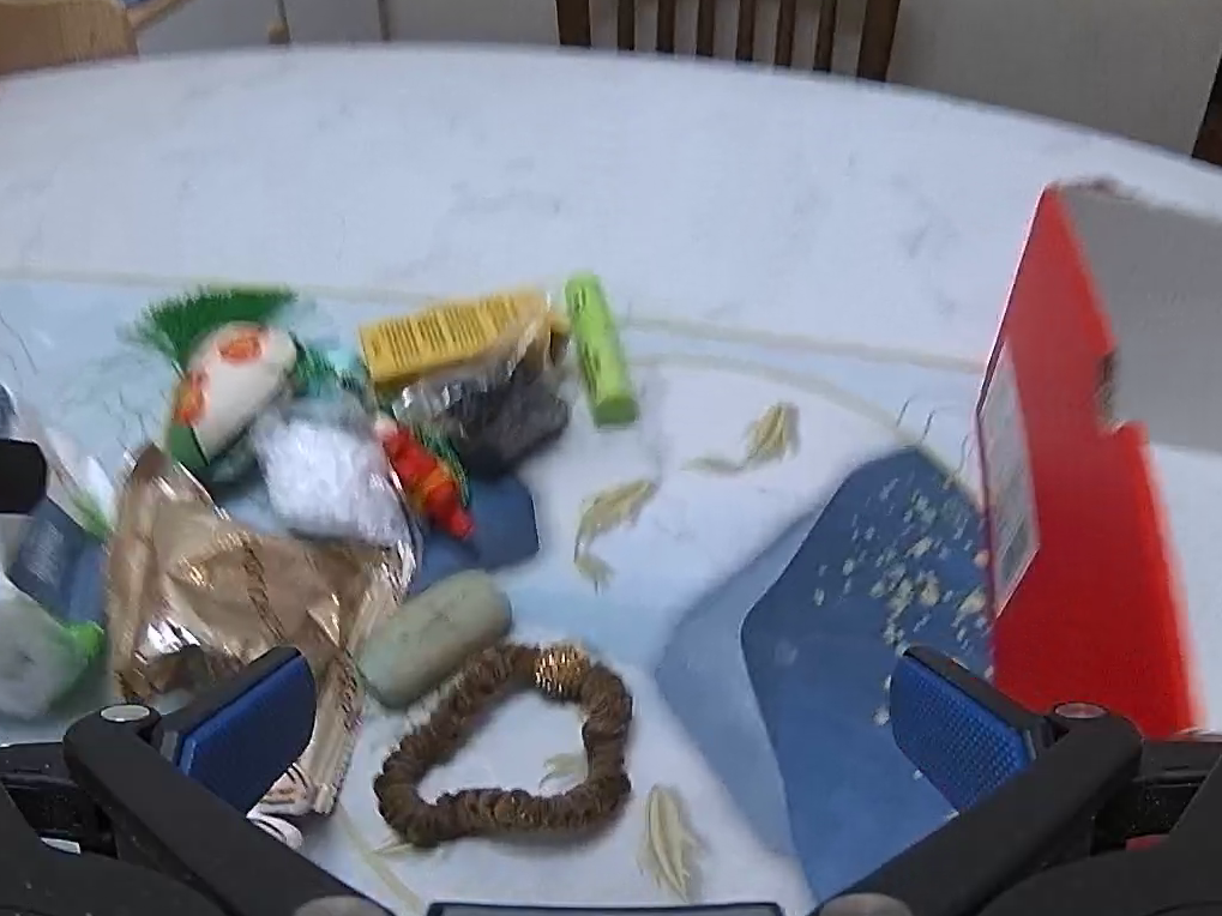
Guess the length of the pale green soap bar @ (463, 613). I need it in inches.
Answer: 2.0 in.
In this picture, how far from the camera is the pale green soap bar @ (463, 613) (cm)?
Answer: 27.1 cm.
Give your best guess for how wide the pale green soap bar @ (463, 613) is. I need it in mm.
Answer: 27 mm.
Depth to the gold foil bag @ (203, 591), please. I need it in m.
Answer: 0.239 m.
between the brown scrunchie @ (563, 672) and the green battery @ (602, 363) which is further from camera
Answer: The green battery.
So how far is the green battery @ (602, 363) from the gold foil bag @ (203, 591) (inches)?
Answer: 7.0 in.
